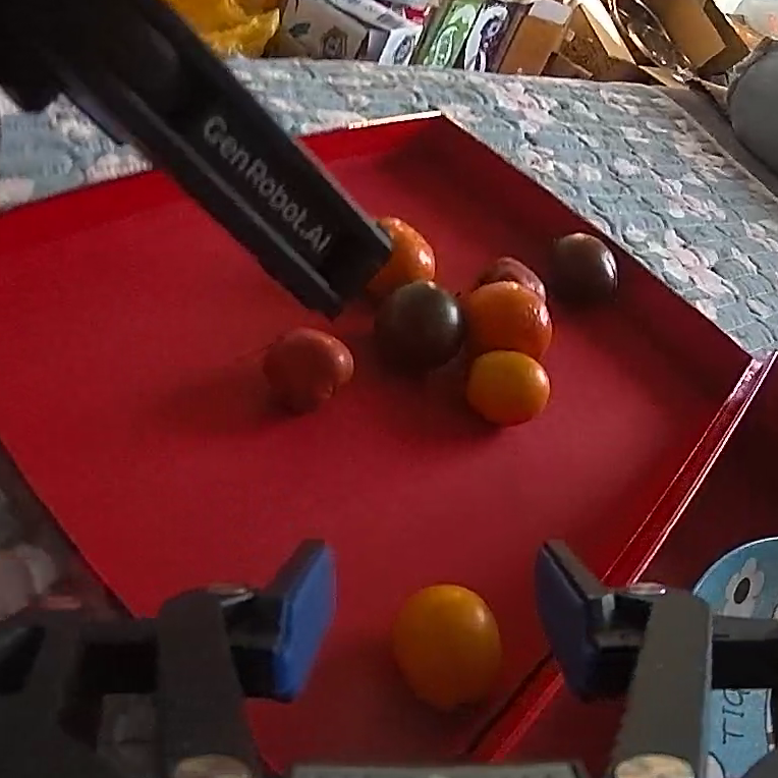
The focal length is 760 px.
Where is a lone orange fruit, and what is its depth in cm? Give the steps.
Pixel: (446, 644)
Edges: (396, 664), (499, 630)
Apparent span = √((499 − 396)² + (664 − 630)²) = 108 px
Real span ≈ 3.1 cm
Distance from the camera = focal length × real span ÷ apparent span = 760 × 3.1 ÷ 108 = 21.8 cm
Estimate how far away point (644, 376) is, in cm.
38.0
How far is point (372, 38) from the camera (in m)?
1.092
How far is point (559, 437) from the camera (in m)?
0.322
